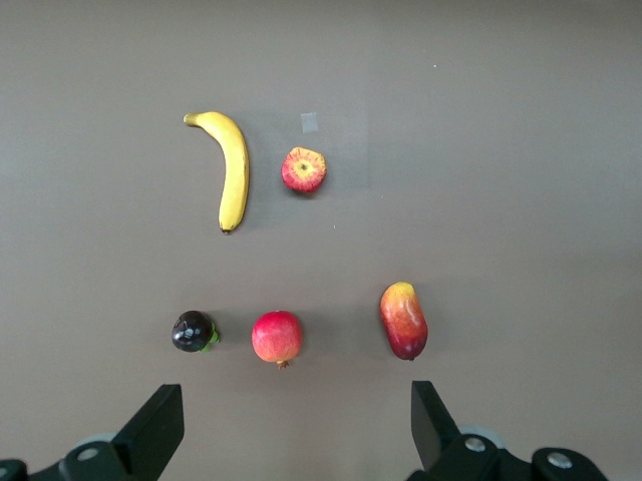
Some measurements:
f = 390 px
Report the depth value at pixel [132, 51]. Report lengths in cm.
Pixel [132, 51] is at a depth of 59.3 centimeters.

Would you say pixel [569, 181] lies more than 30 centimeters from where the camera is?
yes

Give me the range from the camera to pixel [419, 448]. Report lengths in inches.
The distance from the camera to pixel [419, 448] is 5.7 inches.

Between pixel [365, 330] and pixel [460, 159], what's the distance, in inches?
As the crow flies, pixel [365, 330] to pixel [460, 159] is 12.3 inches.

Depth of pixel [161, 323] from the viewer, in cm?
From where the picture was taken, pixel [161, 323] is about 62.9 centimeters away.

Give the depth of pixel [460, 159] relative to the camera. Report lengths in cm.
The distance from the camera to pixel [460, 159] is 61.4 centimeters.

